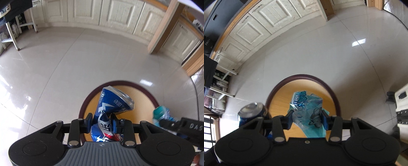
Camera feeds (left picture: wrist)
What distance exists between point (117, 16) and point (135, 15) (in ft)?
0.58

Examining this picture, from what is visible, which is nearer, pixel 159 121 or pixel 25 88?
pixel 159 121

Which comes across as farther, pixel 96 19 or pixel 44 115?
pixel 96 19

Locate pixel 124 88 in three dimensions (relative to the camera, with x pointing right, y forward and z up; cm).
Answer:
(7.1, 30.1, 1.7)

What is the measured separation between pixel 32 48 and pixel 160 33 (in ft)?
3.82

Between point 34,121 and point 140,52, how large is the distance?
97.1cm

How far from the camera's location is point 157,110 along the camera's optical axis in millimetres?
190

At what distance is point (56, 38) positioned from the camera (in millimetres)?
737

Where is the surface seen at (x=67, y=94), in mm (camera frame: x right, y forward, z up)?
(-194, 520, -6)

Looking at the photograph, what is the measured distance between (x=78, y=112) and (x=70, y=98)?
0.306ft

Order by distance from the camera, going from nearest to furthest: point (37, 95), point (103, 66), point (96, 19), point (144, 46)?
1. point (37, 95)
2. point (103, 66)
3. point (96, 19)
4. point (144, 46)

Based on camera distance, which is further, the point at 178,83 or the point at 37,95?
the point at 178,83

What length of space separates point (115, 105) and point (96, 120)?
0.03 metres

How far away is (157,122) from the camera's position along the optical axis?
0.17 metres

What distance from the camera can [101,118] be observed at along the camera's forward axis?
0.13 metres

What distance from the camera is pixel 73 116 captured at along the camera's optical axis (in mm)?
472

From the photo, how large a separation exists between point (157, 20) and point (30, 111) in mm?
1207

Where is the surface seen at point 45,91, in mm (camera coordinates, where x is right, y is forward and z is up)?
(-340, 509, 9)

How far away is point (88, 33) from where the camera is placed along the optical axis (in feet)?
2.65

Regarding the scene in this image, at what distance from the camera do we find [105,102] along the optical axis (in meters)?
0.13

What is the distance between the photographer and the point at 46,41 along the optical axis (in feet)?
2.33

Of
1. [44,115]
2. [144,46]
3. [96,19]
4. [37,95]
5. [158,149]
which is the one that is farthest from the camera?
[144,46]

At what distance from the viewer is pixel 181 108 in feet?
1.89
